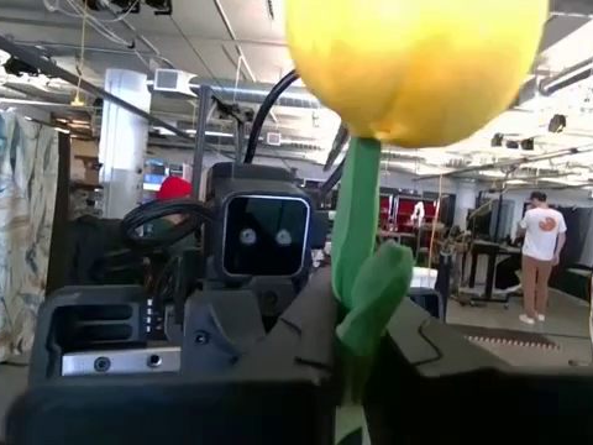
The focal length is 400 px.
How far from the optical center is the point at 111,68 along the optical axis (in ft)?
16.064

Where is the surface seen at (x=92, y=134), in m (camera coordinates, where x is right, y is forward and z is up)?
(-2.530, 4.948, 1.093)

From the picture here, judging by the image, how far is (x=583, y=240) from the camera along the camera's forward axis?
4578 millimetres

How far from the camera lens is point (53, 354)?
16.6 cm

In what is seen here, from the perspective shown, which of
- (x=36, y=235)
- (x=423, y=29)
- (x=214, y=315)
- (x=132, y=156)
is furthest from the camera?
(x=132, y=156)

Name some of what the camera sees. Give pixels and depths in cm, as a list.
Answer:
- small leaf [378, 291]: 7.3 cm
- stem [353, 324]: 7.4 cm

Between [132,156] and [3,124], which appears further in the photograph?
[132,156]

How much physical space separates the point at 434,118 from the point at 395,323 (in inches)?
1.53

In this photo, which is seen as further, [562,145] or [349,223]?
[562,145]

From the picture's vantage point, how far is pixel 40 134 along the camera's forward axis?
2.961 metres

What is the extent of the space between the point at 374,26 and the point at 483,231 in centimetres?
553.6

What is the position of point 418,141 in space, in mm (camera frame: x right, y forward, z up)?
(24, 79, 16)

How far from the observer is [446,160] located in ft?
16.646

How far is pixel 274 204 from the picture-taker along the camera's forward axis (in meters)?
0.200

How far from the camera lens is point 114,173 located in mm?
4848

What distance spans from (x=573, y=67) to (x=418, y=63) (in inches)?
186.40

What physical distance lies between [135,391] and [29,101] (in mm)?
5971

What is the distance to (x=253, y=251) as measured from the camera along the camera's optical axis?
0.200 m
